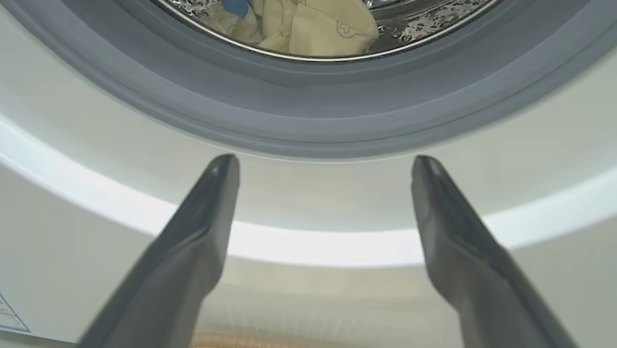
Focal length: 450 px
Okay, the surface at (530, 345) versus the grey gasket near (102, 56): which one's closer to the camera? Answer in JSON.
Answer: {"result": "surface at (530, 345)"}
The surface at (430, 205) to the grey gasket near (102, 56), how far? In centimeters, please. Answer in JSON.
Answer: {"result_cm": 19.6}
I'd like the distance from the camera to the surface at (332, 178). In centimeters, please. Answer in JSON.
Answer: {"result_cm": 27.0}
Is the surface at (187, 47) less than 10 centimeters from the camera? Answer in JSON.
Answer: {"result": false}
